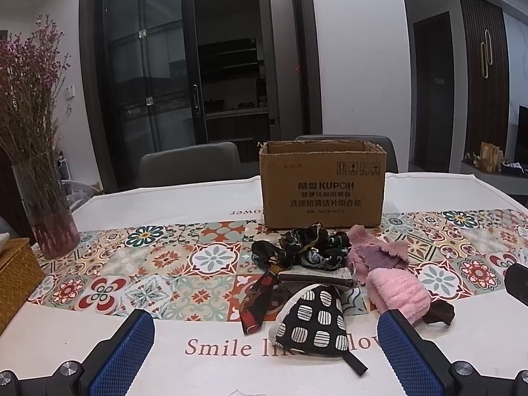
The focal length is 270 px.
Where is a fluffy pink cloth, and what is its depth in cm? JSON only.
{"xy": [390, 287], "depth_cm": 29.5}
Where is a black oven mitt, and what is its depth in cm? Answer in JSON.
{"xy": [309, 325], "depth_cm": 27.7}
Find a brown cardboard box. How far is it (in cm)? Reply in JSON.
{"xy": [331, 184], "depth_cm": 47.7}
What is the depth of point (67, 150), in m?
1.592
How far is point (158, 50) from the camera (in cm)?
137.6
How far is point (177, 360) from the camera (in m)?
0.286
